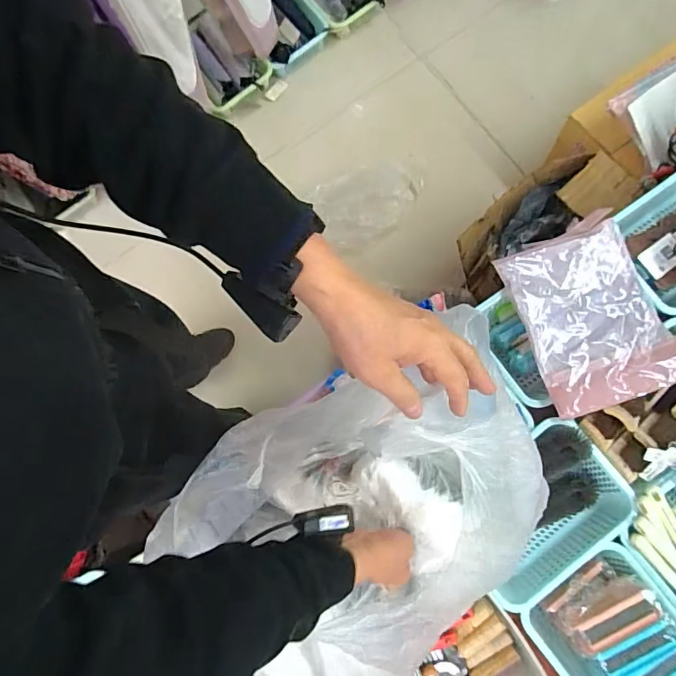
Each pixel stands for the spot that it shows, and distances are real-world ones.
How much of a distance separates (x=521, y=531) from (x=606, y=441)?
0.473m

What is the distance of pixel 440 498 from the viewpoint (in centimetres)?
68.3

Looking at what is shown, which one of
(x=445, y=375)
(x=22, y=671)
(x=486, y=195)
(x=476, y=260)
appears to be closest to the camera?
(x=22, y=671)

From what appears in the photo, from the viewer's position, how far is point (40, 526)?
0.805ft

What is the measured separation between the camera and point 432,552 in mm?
648

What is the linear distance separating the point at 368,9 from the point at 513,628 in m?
1.860

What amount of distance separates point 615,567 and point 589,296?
0.491 m

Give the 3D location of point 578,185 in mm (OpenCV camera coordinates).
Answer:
(585, -364, 1145)

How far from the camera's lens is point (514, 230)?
4.149 ft

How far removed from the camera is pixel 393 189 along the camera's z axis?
1.521 m

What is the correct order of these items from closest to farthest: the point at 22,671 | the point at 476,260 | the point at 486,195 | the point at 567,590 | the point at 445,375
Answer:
the point at 22,671 < the point at 445,375 < the point at 567,590 < the point at 476,260 < the point at 486,195

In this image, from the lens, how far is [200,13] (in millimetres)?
1610

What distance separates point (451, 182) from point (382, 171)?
1.179 ft

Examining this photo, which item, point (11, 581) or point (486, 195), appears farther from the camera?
point (486, 195)

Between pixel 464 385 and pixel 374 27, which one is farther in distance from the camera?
pixel 374 27

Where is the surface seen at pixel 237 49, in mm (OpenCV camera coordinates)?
(-332, -957, 1638)

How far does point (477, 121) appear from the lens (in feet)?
5.655

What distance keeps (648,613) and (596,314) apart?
511 mm

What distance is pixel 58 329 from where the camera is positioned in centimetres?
28.2

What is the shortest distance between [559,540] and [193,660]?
2.463 feet

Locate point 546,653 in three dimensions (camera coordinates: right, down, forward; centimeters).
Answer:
(37.2, 56.1, 79.2)

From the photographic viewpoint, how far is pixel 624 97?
1.199 metres

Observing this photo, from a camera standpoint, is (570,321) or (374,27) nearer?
(570,321)
